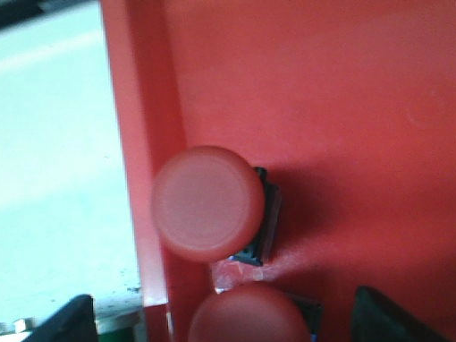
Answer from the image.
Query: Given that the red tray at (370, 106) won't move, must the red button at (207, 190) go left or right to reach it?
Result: right
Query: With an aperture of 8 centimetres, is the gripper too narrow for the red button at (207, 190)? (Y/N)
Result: N
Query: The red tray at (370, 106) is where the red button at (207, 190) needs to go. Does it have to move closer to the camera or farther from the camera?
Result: farther
